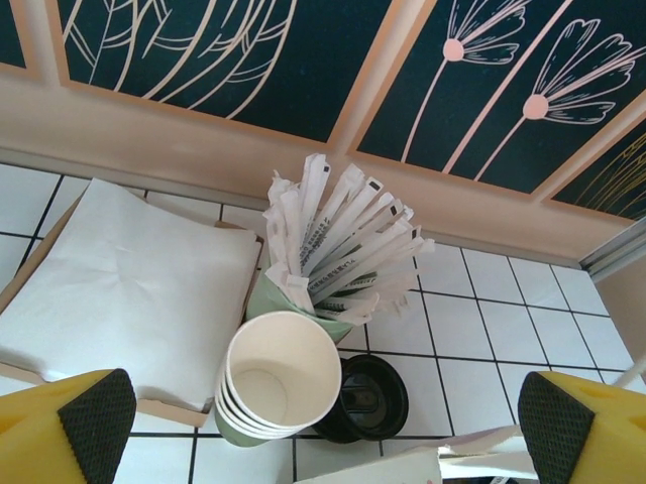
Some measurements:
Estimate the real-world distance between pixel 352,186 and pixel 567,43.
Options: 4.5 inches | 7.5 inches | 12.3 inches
12.3 inches
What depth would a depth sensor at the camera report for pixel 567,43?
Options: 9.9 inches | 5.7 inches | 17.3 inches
17.3 inches
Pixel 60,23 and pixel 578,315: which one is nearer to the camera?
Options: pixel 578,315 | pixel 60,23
pixel 60,23
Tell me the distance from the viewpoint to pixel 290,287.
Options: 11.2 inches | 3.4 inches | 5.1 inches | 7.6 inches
11.2 inches
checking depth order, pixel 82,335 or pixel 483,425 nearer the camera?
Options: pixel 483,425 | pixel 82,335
pixel 82,335
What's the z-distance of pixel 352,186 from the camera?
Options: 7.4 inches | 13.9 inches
13.9 inches
